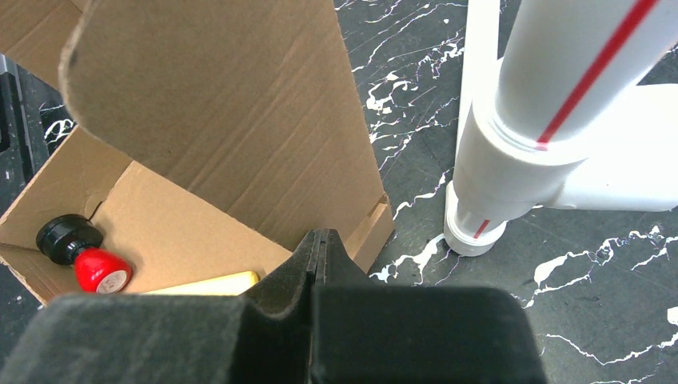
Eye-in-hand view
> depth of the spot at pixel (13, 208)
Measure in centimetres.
27.6
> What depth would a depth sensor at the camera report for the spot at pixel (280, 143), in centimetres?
8.8
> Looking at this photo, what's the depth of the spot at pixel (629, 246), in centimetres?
22.3
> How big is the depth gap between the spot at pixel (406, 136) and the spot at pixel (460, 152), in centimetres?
17.2
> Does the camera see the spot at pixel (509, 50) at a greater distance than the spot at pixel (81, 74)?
yes
